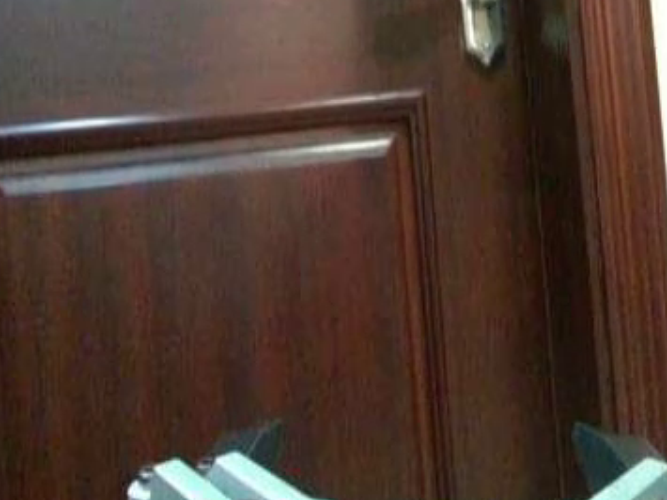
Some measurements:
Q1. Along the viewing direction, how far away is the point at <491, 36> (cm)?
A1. The point at <491, 36> sits about 60.9 cm away.

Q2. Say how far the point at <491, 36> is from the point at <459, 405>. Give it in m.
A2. About 0.284 m, straight-line.

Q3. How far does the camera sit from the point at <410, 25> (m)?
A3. Close to 0.613 m.

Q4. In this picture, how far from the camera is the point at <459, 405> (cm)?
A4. 60.7 cm or so.

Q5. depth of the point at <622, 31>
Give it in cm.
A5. Somewhere near 51.2 cm.

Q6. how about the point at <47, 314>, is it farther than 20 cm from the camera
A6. yes

